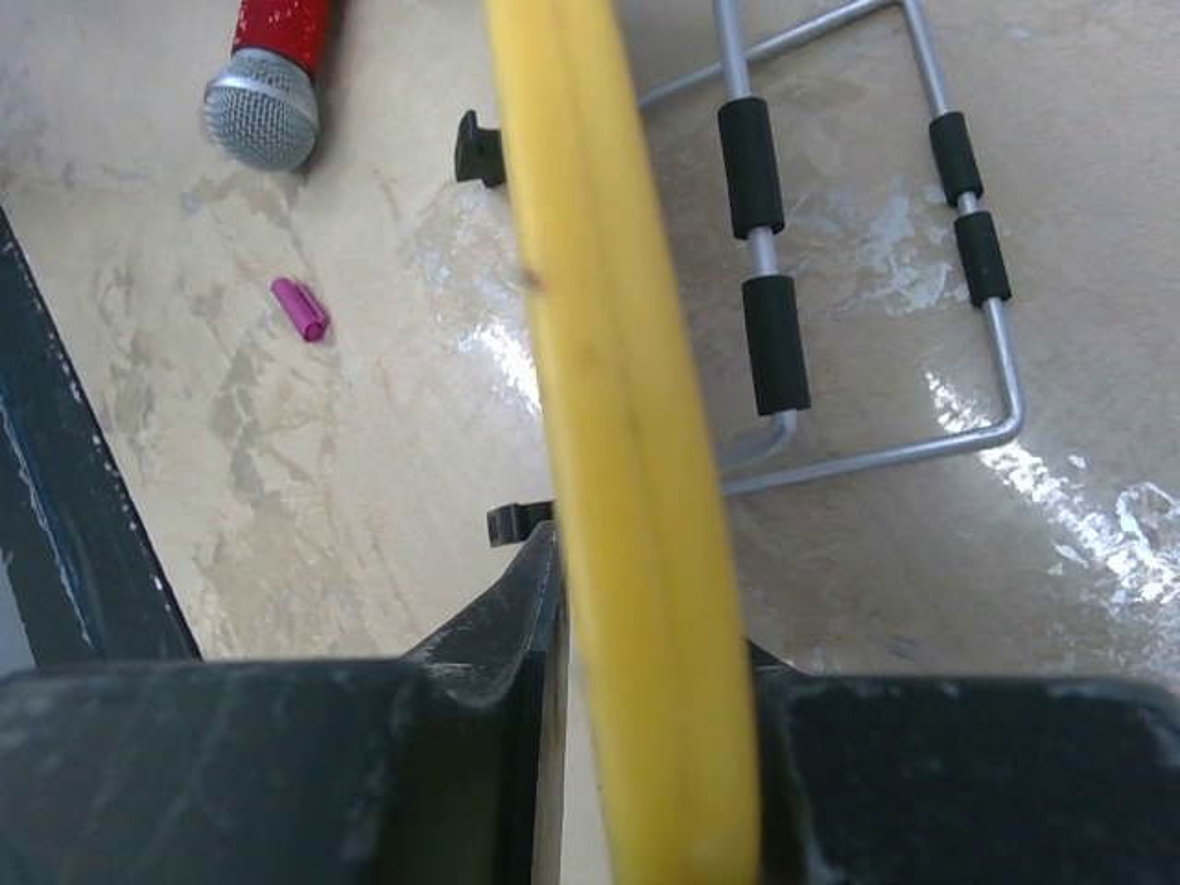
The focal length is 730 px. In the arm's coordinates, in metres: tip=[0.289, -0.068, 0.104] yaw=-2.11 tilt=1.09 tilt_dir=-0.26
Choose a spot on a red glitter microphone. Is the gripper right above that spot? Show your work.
Red glitter microphone: at (260, 102)
Spot straight below the gripper: (742, 547)
Error right in the image ≈ -0.209 m
Error up in the image ≈ 0.203 m
Image right, in the arm's axes = (cos(yaw), sin(yaw)) = (cos(-2.11), sin(-2.11)) = (-0.513, -0.858)
Image up, in the arm's axes = (-sin(yaw), cos(yaw)) = (0.858, -0.513)
Move = error right × image right + error up × image up = -0.209 × (-0.513, -0.858) + 0.203 × (0.858, -0.513) = (0.281, 0.075) m
Target = tip + move = (0.289, -0.068) + (0.281, 0.075) = (0.570, 0.007) m
Length of the move = √(0.281² + 0.075²) = 0.291 m
Lined up (within 0.02 m)? 0.291 ≥ 0.02, so no
